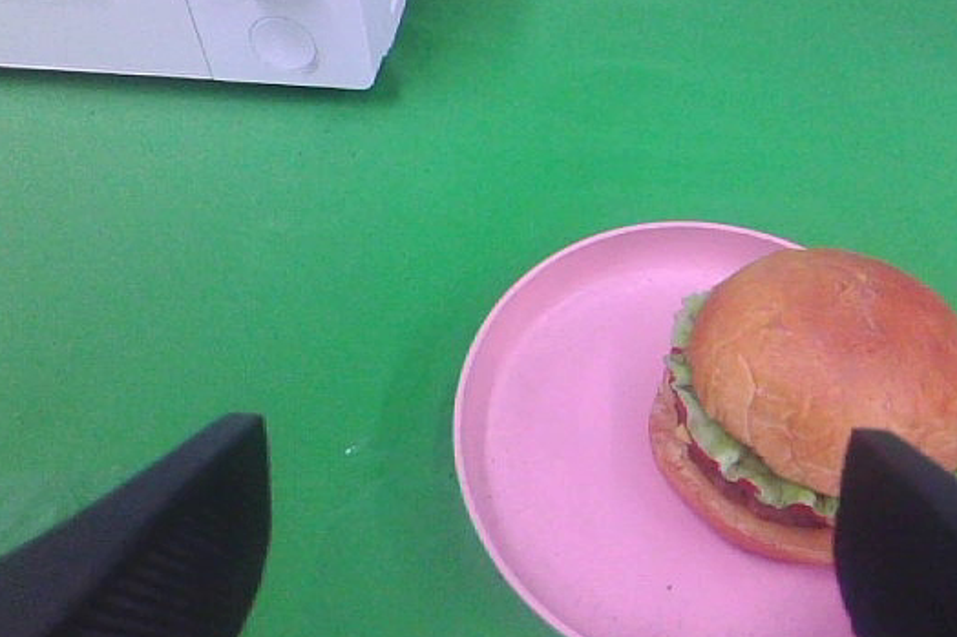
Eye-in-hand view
[request] To grasp the round button at (282, 42), what opening width is needed? In m, please. A rough figure will do.
[reply] 0.03 metres.
[request] which is nearer, the pink plate or the burger
[reply] The burger.
